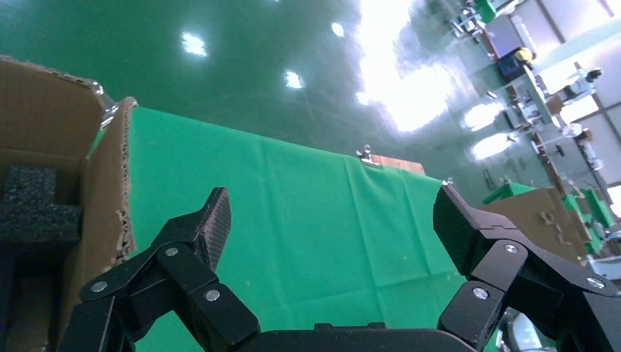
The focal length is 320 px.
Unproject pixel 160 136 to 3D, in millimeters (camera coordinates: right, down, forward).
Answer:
(-237, -69, 500)

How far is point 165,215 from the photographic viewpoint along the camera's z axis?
469 millimetres

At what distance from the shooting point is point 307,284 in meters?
0.61

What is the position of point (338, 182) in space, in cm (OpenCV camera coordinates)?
(6.5, 0.5, 76.1)

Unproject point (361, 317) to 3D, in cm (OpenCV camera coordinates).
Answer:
(10.6, 29.1, 67.1)

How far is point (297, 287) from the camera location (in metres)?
0.59

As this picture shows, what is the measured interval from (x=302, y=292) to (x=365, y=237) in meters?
0.23

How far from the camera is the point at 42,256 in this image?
1.167 feet

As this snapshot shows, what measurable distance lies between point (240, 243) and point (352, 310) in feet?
0.96

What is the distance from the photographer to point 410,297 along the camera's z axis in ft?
2.64

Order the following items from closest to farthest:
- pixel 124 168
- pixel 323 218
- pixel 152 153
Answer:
pixel 124 168
pixel 152 153
pixel 323 218

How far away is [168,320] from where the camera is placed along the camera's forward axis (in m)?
0.42

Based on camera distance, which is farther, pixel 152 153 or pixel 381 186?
pixel 381 186

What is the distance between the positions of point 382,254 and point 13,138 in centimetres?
70.0

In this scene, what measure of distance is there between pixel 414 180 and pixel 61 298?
0.91 m

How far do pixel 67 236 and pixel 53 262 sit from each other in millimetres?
81

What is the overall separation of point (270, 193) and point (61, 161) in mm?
327

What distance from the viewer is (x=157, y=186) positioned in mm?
472

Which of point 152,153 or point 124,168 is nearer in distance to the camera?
point 124,168

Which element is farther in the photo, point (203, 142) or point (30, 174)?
point (203, 142)

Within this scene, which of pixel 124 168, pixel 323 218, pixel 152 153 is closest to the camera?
pixel 124 168

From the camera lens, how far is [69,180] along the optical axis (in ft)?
1.23

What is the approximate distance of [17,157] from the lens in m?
0.33
